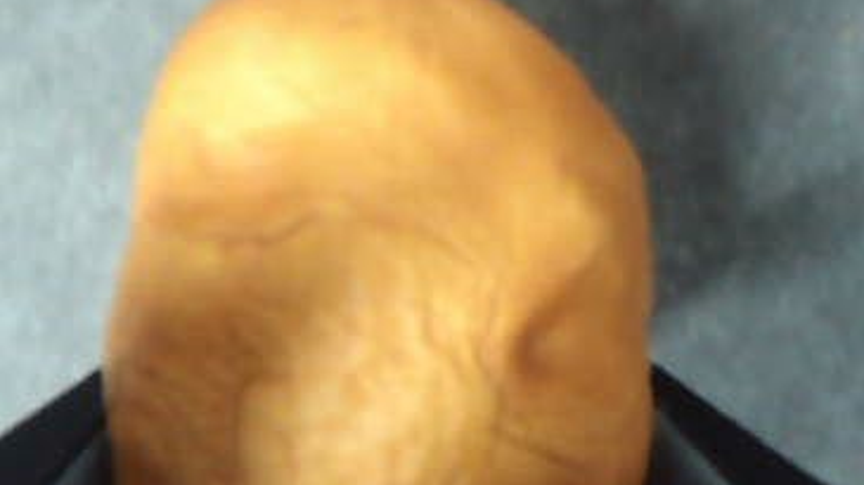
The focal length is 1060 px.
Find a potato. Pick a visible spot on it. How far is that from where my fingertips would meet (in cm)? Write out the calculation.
Where the fingertips would meet: pixel (394, 368), depth ~ 13.4 cm
Potato: pixel (379, 365), depth ~ 8.5 cm
Ahead = object depth - fingertip depth = 8.5 - 13.4 = -4.9 cm
Right of the fingertips ~ -0.1 cm
Down from the fingertips ~ -1.0 cm
Total distance = sqrt(ahead**2 + right**2 + down**2) = sqrt((-4.9)**2 + (-0.1)**2 + (-1.0)**2) = 5.0 cm
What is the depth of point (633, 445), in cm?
9.6
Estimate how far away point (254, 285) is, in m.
0.09
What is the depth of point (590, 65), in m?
0.14
